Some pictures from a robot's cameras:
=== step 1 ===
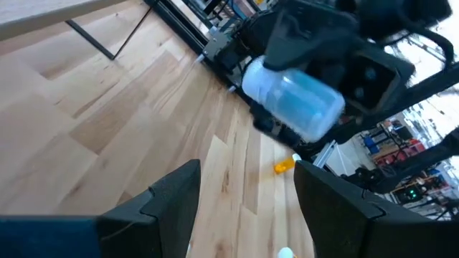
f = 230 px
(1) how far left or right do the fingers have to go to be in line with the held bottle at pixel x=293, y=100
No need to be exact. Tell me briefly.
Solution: About 0.04 m to the right, I think.
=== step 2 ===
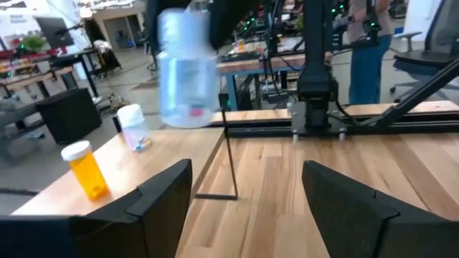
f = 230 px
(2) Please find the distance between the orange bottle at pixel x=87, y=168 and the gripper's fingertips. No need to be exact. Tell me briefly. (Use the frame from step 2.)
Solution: About 0.21 m from the orange bottle at pixel x=87, y=168.
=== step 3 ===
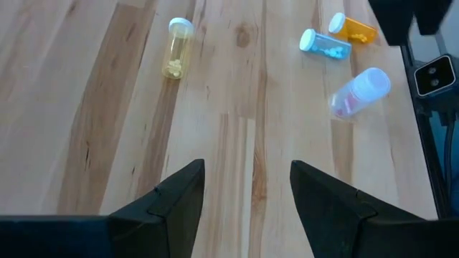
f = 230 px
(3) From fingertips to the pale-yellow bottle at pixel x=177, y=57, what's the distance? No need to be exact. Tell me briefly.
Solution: About 0.19 m from the pale-yellow bottle at pixel x=177, y=57.
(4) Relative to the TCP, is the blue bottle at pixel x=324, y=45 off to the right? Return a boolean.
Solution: true
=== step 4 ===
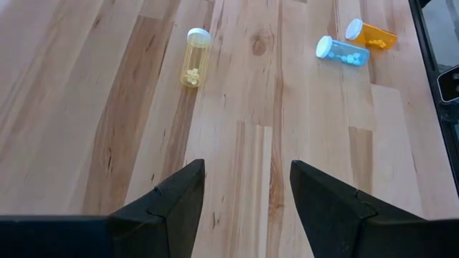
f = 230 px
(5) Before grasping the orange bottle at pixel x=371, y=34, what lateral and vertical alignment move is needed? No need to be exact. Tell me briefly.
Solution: Slide 0.18 m to the right and 0.07 m up.
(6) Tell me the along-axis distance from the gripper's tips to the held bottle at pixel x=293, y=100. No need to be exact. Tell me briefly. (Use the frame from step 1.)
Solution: It's 0.07 m.
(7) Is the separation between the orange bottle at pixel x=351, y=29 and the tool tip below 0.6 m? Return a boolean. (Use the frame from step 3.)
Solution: true
